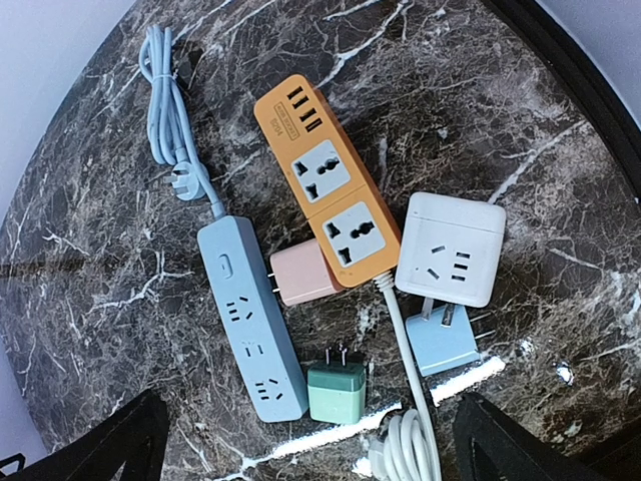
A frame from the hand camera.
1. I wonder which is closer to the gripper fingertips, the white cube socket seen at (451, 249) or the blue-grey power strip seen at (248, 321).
The white cube socket.
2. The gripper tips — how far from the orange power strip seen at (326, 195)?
161 millimeters.
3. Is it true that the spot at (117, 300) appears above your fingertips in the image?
Yes.
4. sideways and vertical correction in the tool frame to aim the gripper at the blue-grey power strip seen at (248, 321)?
Left 50 millimeters and down 82 millimeters.
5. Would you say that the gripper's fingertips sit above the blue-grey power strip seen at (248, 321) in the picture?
No.
